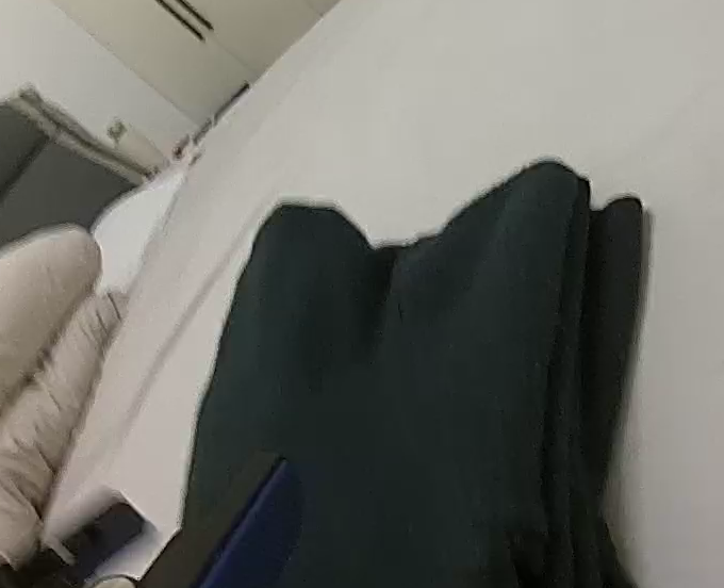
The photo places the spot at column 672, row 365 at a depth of 20.9 centimetres.
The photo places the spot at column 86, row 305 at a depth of 121.5 centimetres.
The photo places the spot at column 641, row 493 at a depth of 19.2 centimetres.
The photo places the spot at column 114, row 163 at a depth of 213.1 centimetres.
